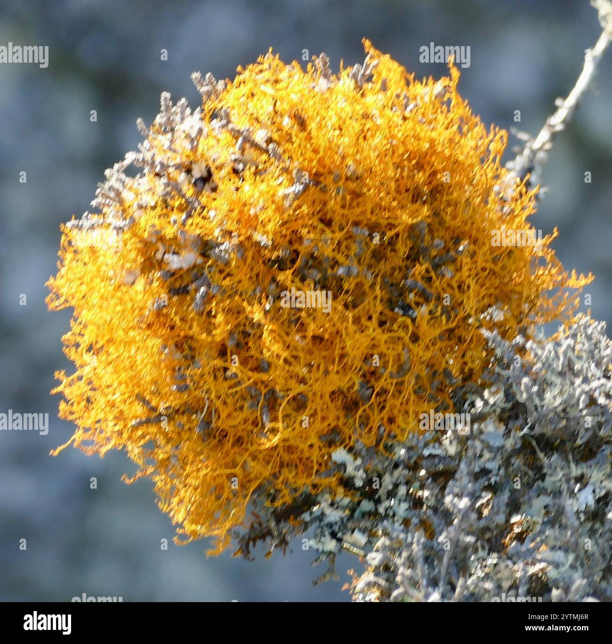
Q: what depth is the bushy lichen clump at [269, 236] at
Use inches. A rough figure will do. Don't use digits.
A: Five inches.
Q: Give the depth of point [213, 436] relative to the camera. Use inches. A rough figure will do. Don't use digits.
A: Five inches.
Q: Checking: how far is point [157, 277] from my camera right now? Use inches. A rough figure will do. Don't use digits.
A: Five inches.
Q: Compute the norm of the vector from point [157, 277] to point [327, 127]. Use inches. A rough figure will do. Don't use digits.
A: One inch.
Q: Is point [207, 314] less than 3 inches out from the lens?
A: Nope.
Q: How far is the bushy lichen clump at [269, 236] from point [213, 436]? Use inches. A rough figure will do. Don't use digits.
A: One inch.
